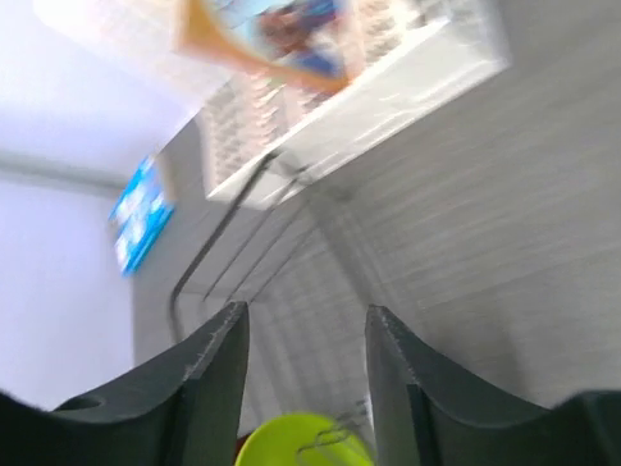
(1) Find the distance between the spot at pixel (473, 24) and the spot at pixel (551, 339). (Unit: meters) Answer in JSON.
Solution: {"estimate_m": 0.250}
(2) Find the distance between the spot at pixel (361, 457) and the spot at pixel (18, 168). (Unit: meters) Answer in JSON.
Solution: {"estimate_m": 0.811}
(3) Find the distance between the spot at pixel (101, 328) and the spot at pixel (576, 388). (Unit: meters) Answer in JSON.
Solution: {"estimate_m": 0.822}
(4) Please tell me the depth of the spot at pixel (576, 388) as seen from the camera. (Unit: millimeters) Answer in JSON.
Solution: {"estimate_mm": 336}
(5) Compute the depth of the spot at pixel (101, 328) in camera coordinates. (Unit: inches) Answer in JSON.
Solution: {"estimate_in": 36.4}
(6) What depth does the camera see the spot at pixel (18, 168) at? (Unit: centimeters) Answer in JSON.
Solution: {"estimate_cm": 91.6}
